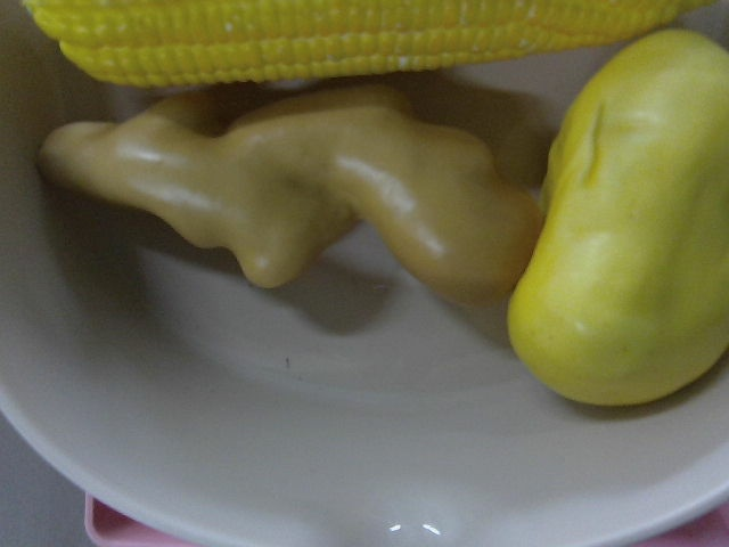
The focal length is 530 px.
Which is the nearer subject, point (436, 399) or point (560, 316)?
point (560, 316)

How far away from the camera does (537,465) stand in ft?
0.428

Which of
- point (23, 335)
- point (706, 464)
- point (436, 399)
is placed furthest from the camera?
point (436, 399)

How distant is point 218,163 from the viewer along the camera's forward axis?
13.5cm

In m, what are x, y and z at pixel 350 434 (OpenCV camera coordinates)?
(-0.004, 0.045, 0.150)

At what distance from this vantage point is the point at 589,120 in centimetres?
12.1

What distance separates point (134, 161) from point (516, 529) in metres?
0.128

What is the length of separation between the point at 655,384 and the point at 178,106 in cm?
13.7

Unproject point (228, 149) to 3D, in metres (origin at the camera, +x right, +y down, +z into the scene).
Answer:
(-0.035, -0.032, 0.136)

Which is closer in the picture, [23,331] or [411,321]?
[23,331]

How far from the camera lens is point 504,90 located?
15.4 centimetres

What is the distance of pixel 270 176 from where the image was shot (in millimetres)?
135

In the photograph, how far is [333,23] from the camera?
0.120 m

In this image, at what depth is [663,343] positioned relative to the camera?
0.374 ft

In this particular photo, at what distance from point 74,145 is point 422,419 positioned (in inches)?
4.83

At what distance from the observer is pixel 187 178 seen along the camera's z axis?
0.135m

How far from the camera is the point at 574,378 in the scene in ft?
0.391

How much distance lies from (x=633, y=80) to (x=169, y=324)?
141 mm

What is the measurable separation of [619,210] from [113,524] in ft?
0.808

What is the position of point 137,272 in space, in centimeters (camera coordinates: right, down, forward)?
(-7.0, -0.1, 16.4)

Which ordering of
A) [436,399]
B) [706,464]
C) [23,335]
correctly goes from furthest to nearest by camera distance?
1. [436,399]
2. [23,335]
3. [706,464]

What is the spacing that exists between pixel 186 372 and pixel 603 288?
4.53 inches

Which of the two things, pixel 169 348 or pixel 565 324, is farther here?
pixel 169 348
